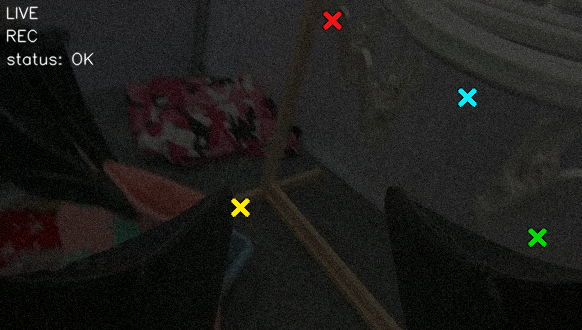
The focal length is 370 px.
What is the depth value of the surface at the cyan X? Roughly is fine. 59 cm
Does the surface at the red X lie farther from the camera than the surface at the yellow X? no
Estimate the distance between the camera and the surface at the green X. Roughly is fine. 58 cm
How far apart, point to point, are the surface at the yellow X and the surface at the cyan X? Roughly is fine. 43 cm
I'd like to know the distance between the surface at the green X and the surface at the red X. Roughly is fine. 55 cm
